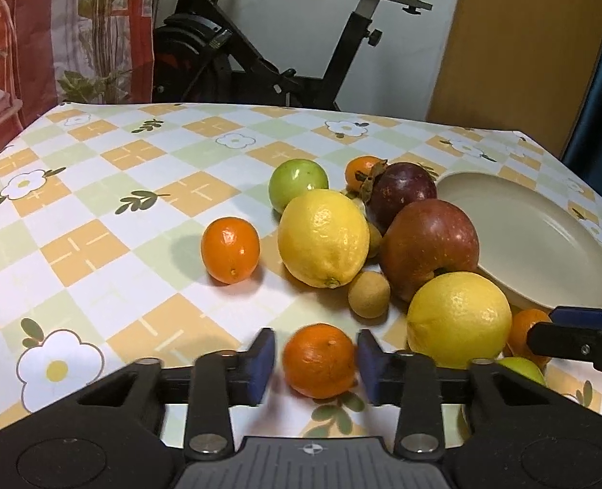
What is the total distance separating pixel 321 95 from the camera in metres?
1.053

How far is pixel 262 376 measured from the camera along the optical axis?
112 millimetres

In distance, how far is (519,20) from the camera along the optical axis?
496mm

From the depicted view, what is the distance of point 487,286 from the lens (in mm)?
173

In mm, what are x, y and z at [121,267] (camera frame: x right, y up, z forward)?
(-121, -15, 221)

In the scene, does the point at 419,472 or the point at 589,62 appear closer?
the point at 419,472

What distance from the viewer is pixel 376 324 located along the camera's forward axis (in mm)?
211

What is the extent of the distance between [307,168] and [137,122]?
0.281 m

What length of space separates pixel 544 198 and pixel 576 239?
6.1 cm

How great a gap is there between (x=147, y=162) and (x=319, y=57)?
1109 mm

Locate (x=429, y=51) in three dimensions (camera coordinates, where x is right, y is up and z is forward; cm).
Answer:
(45.3, 69.9, 110.5)

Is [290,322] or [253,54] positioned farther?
[253,54]

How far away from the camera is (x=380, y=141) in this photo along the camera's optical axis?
44.1 centimetres

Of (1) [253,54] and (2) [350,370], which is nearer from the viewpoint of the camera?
(2) [350,370]

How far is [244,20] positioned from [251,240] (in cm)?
135.0

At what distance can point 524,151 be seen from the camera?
530mm

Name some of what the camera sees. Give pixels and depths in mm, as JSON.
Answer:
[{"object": "exercise bike", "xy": [239, 47], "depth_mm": 1025}, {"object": "dark purple fruit", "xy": [403, 189], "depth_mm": 245}, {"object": "green fruit", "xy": [298, 180], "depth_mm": 260}, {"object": "red apple", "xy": [429, 245], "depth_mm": 195}, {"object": "small mandarin", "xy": [320, 375], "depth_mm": 152}, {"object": "brown round fruit", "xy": [369, 295], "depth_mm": 203}]

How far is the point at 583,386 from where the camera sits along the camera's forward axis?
0.180 meters
